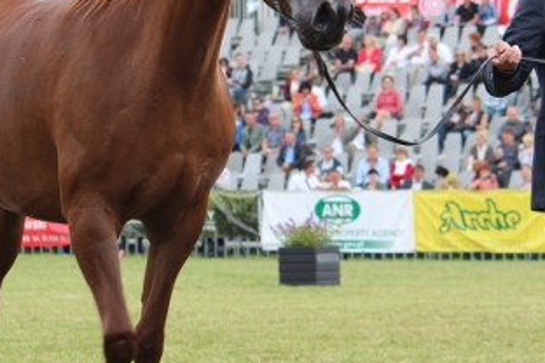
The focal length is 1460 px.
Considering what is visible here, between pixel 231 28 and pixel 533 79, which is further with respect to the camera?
pixel 231 28

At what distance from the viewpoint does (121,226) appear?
5.89 metres

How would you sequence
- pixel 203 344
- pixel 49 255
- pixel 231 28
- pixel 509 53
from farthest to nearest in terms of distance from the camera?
pixel 231 28
pixel 49 255
pixel 203 344
pixel 509 53

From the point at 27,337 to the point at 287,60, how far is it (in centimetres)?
2022

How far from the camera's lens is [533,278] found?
58.9 ft

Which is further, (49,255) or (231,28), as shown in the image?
(231,28)

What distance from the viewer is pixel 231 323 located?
41.1ft

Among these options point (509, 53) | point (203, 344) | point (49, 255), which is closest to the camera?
point (509, 53)

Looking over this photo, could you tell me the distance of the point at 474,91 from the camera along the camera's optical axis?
83.5 ft

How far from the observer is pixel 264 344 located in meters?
10.8

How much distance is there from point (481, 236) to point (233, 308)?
28.1 feet

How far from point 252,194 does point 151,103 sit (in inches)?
692

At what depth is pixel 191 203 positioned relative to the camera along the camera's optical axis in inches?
235

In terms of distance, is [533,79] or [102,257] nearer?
[102,257]

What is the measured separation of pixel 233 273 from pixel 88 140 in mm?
13931

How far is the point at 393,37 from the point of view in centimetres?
2888

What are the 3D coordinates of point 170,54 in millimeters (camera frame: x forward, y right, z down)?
(5816, -407, -505)

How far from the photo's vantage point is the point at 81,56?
19.7 feet

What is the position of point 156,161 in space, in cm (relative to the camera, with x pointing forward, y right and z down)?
(575, -46, -8)

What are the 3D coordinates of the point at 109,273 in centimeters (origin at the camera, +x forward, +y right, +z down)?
(575, -64, 36)

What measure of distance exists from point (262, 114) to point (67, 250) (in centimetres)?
485

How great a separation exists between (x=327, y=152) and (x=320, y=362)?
14.7 meters

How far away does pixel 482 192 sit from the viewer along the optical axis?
21.8 m
